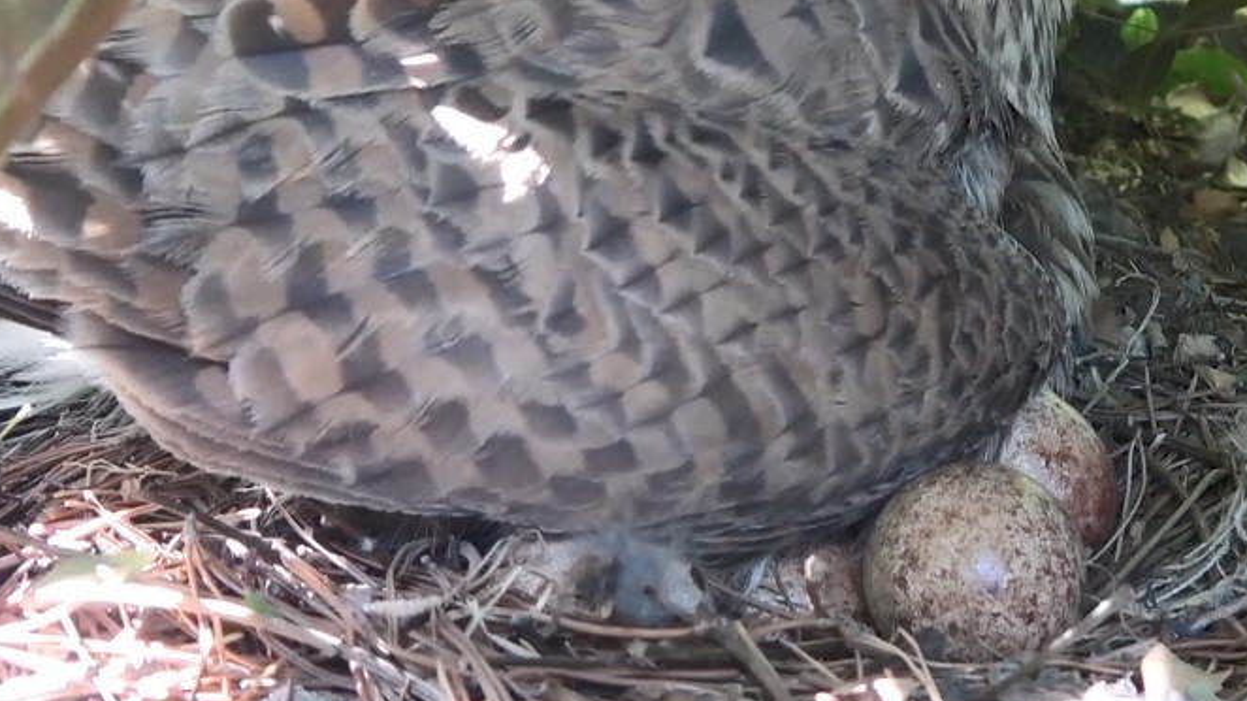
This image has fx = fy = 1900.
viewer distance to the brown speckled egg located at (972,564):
31 cm
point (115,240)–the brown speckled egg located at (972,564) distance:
15 cm
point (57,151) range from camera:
30 cm
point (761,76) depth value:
33 cm
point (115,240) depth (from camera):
30 cm
